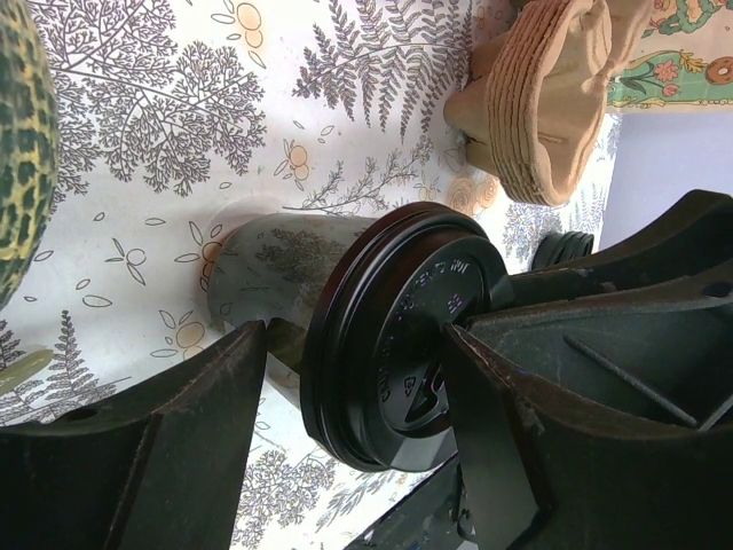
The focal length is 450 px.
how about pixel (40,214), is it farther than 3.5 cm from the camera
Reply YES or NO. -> YES
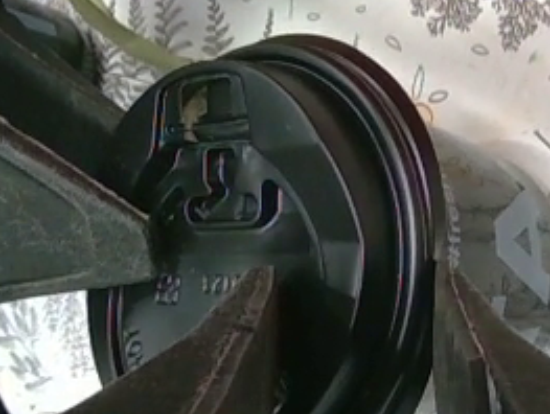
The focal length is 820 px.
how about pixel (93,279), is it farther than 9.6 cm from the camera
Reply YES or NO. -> YES
